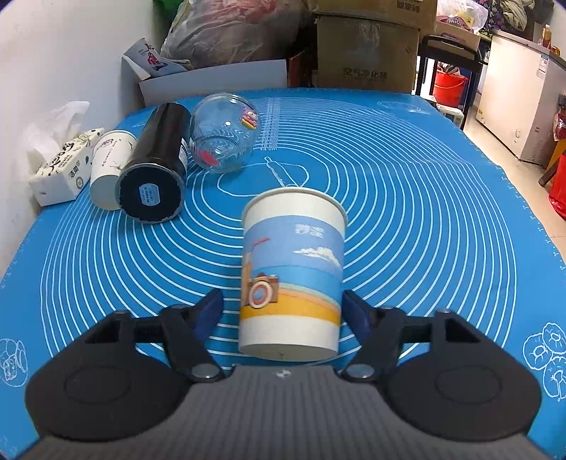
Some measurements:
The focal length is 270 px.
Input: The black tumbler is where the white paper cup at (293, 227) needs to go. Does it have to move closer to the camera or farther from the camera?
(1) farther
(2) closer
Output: 1
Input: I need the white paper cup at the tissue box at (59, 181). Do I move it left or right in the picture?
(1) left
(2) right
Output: 1
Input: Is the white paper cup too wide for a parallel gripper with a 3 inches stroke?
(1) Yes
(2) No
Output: 2
